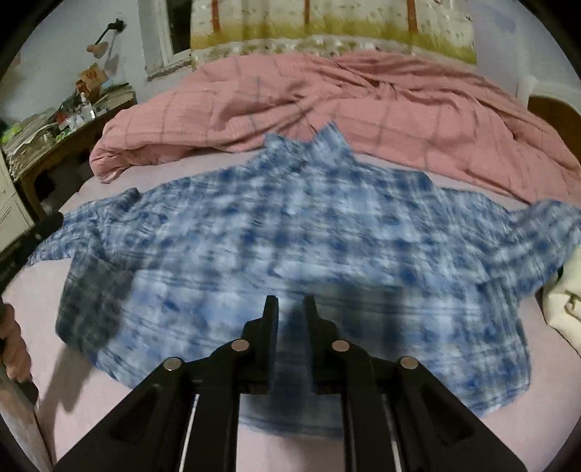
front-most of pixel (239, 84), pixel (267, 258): pixel (267, 258)
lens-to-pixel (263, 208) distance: 12.4 in
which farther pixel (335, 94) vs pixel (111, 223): pixel (335, 94)
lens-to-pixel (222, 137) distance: 17.8 in
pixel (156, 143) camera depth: 16.7 in
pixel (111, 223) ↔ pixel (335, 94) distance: 22.1 in
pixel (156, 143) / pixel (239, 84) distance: 9.5 in
